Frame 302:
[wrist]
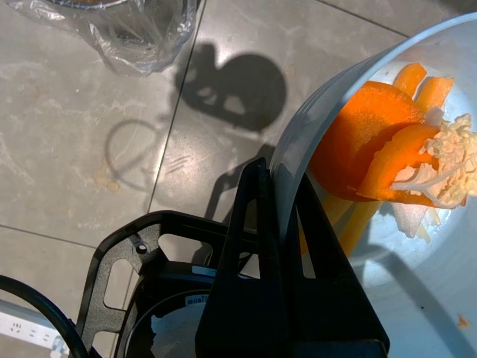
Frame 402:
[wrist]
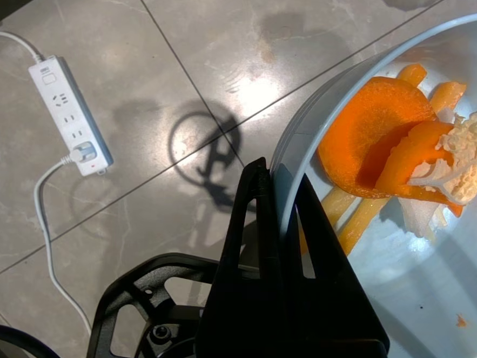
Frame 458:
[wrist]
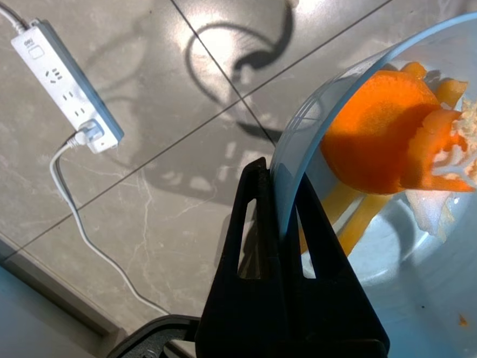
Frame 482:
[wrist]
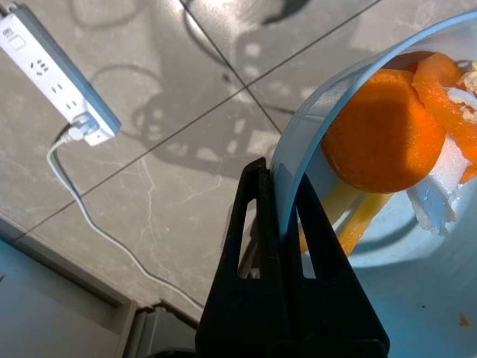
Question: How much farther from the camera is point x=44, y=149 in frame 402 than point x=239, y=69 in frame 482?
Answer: 146 mm

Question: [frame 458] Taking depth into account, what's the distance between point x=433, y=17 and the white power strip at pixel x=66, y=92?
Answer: Approx. 582 mm

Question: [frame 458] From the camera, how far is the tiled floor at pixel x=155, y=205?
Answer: Approx. 720 mm

